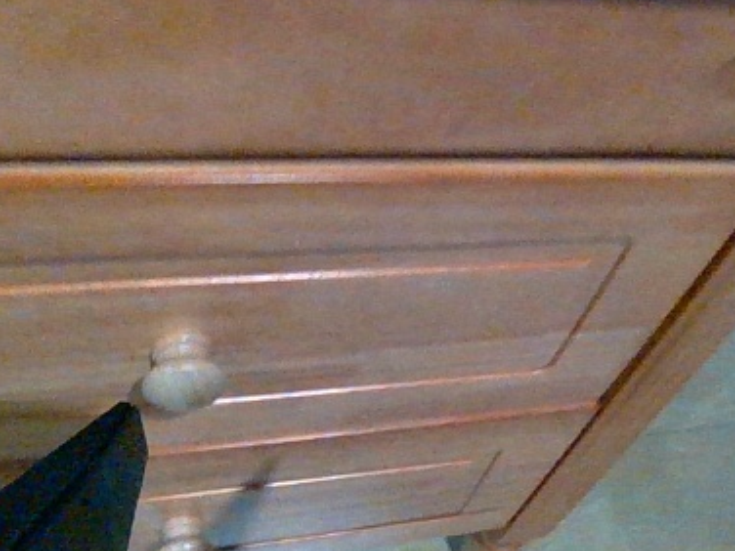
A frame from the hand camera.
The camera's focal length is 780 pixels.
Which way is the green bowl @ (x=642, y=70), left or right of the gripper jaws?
not in the image

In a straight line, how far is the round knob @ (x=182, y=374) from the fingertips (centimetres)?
approximately 13.0 cm

